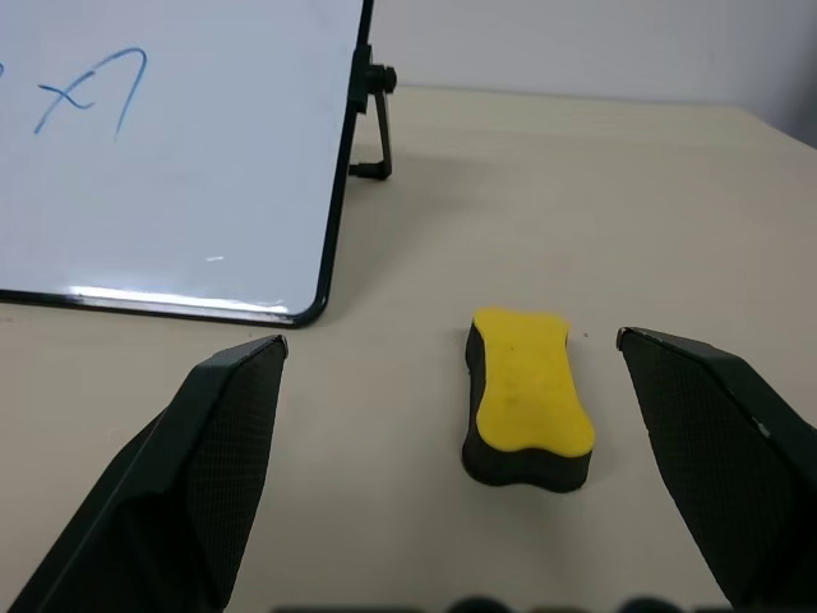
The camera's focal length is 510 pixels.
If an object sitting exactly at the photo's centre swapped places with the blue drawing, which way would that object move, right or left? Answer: Left
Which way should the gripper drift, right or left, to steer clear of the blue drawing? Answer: Right
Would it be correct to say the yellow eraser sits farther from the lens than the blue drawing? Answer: No
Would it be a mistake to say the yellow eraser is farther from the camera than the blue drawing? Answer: Yes
